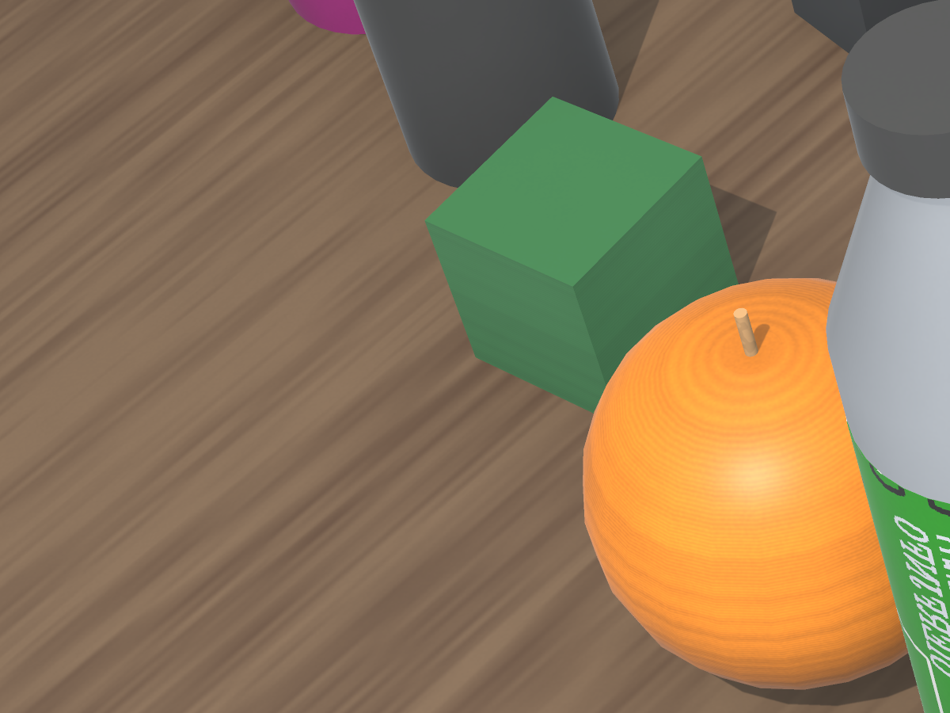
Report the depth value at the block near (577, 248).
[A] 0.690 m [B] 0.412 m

A

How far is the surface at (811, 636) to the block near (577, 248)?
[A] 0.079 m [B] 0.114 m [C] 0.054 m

B

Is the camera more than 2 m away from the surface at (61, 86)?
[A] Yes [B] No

B

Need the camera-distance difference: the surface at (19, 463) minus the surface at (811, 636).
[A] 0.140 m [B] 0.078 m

A

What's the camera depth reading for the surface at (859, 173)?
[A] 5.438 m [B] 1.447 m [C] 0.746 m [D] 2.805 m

C

